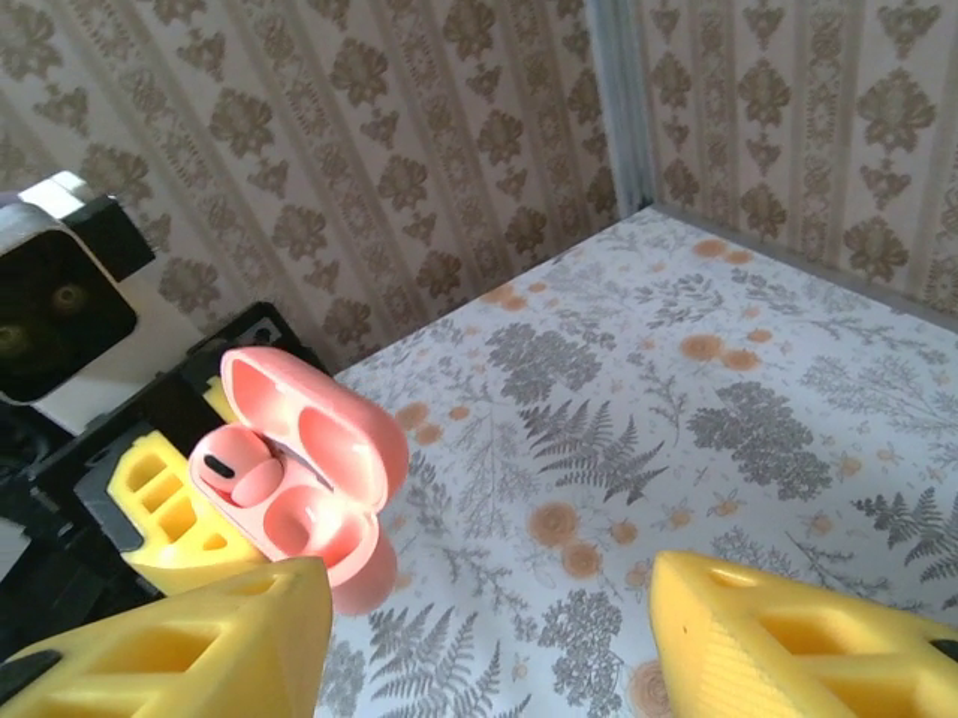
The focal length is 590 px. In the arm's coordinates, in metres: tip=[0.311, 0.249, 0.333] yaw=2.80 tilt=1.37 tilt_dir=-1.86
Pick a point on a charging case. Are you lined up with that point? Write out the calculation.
Charging case: pixel (340, 440)
Spot straight below the gripper: below the image
Error right in the image ~ -0.032 m
Error up in the image ~ 0.035 m
Image right, in the arm's axes = (cos(yaw), sin(yaw)) = (cos(2.80), sin(2.80)) = (-0.942, 0.335)
Image up, in the arm's axes = (-sin(yaw), cos(yaw)) = (-0.335, -0.942)
Move = error right * image right + error up * image up = -0.032 * (-0.942, 0.335) + 0.035 * (-0.335, -0.942) = (0.018, -0.044) m
Target = tip + move = (0.311, 0.249) + (0.018, -0.044) = (0.329, 0.205) m
Length of the move = sqrt(0.018**2 + (-0.044)**2) = 0.048 m
Lined up (within 0.02 m)? 0.048 >= 0.02, so no
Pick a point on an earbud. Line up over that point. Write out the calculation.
Earbud: pixel (231, 459)
Spot straight below the gripper: below the image
Error right in the image ~ -0.062 m
Error up in the image ~ 0.042 m
Image right, in the arm's axes = (cos(yaw), sin(yaw)) = (cos(2.80), sin(2.80)) = (-0.942, 0.335)
Image up, in the arm's axes = (-sin(yaw), cos(yaw)) = (-0.335, -0.942)
Move = error right * image right + error up * image up = -0.062 * (-0.942, 0.335) + 0.042 * (-0.335, -0.942) = (0.044, -0.060) m
Target = tip + move = (0.311, 0.249) + (0.044, -0.060) = (0.355, 0.189) m
Length of the move = sqrt(0.044**2 + (-0.060)**2) = 0.074 m
Lined up before the move (within 0.02 m)? 0.074 >= 0.02, so no
